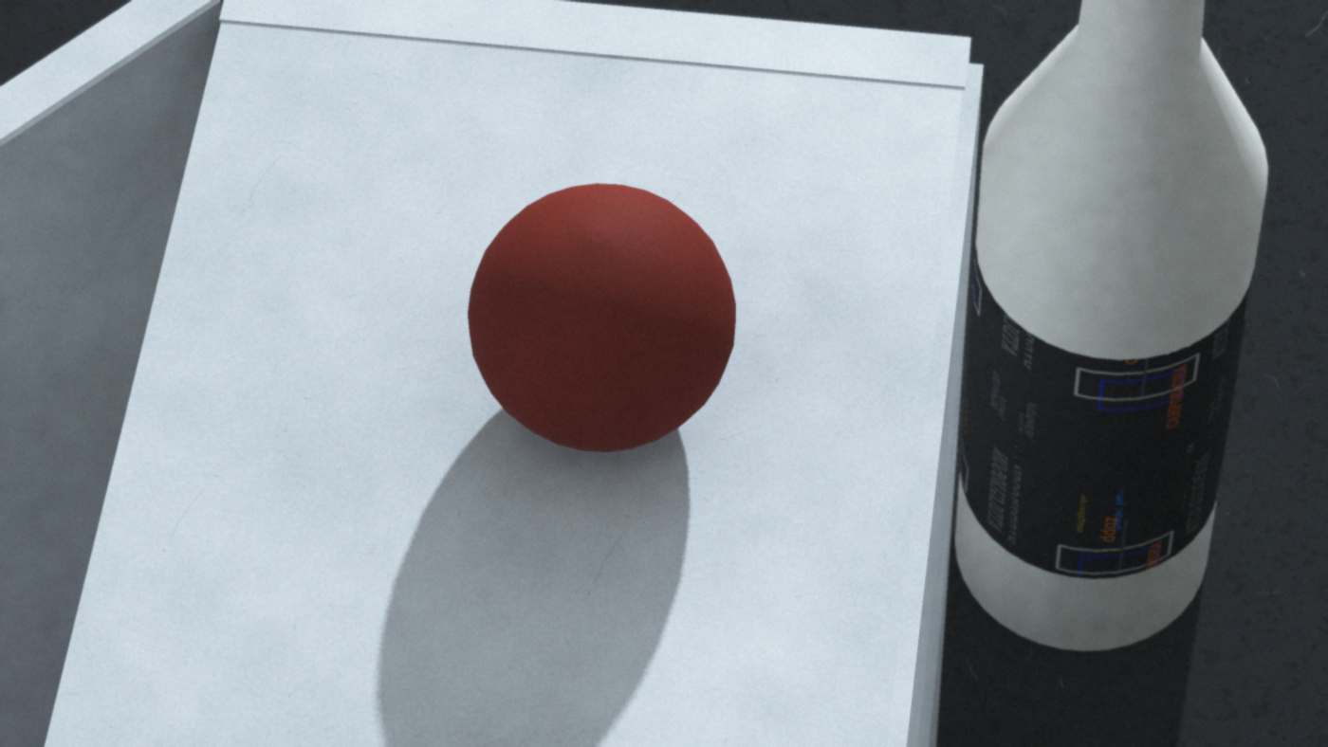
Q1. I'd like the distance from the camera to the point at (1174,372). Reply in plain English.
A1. About 116.7cm from the camera.

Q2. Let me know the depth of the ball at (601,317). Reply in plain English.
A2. 88.4cm from the camera.

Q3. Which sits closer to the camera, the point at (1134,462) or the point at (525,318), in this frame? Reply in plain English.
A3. the point at (525,318)

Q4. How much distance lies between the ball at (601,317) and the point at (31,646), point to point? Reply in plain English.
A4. Close to 29.8cm.

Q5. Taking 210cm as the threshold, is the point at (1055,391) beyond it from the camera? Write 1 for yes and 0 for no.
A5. 0

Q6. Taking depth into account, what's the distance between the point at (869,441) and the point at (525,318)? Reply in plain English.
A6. About 8.6cm, straight-line.

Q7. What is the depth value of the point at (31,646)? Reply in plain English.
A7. Approximately 112.7cm.

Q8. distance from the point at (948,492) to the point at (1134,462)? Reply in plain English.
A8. Just about 15.2cm.

